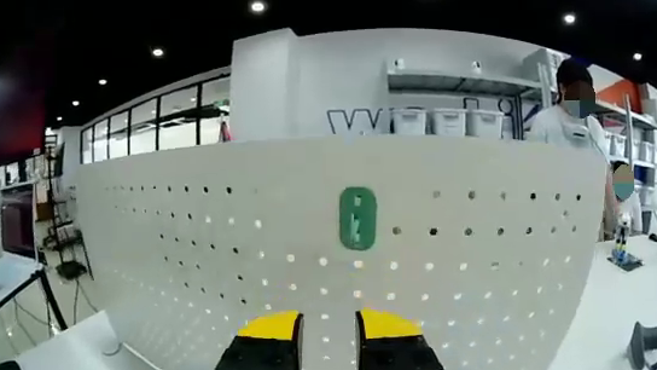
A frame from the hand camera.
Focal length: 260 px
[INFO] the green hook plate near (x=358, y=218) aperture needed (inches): 1
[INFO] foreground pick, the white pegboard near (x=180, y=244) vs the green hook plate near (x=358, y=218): green hook plate
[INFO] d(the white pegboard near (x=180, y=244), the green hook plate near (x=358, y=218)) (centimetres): 18
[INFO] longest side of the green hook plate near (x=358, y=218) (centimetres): 5
